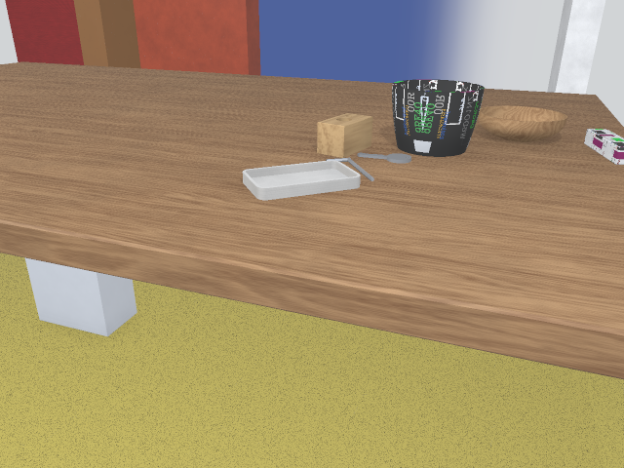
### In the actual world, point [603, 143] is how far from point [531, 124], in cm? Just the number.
8

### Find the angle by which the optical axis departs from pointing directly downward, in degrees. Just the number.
66

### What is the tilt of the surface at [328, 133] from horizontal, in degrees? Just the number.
90

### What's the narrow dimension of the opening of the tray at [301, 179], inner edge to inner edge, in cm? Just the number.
5

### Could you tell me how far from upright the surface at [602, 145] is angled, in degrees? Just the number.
0

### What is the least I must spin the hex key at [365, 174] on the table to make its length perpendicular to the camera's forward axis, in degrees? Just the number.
75

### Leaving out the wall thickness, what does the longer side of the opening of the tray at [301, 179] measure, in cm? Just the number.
9

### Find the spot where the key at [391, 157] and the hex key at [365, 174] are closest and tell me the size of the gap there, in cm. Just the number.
2

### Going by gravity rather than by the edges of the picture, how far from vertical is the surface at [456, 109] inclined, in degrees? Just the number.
6

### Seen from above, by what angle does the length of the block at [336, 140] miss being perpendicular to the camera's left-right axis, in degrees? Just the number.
34

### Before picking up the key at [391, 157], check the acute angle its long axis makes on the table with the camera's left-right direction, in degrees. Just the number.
9

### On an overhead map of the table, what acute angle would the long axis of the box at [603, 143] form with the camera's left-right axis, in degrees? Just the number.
84

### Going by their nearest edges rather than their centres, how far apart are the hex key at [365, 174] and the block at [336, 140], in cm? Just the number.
1

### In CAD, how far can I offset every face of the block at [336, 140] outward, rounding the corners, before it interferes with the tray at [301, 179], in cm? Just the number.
5

